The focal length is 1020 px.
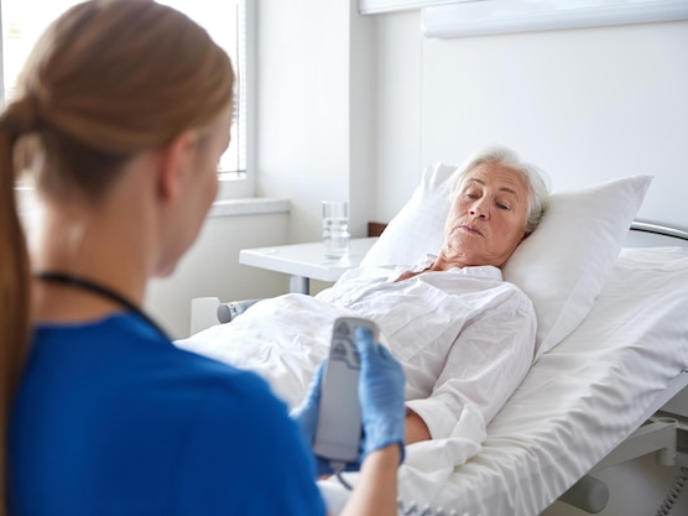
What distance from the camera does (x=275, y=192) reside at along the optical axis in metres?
4.02

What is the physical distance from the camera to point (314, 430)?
1.38 meters

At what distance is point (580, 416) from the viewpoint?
2.00 metres

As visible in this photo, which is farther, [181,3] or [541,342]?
[181,3]

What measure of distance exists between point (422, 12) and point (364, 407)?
2.32 meters

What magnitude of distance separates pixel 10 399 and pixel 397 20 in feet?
9.53

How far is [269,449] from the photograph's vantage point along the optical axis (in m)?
0.86

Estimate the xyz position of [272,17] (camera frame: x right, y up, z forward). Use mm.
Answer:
(-273, 920, 3903)

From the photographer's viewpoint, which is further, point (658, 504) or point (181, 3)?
point (181, 3)

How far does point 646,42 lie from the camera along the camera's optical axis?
2825 millimetres

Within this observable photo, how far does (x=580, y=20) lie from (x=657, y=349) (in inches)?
43.4

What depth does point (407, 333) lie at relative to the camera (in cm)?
223

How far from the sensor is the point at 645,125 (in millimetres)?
2856

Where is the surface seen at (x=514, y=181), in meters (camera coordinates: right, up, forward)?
(0.43, 0.19, 2.57)

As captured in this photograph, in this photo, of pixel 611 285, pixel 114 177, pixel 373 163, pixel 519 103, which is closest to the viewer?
pixel 114 177

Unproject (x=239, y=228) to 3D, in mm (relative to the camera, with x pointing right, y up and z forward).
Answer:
(-396, 113, 3858)

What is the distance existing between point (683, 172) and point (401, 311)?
3.25ft

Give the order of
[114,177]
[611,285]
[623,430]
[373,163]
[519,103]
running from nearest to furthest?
[114,177]
[623,430]
[611,285]
[519,103]
[373,163]

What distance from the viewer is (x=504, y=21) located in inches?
121

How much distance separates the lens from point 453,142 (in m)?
3.36

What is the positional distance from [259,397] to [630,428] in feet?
4.77

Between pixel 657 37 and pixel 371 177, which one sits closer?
pixel 657 37

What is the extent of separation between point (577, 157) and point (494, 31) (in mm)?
475
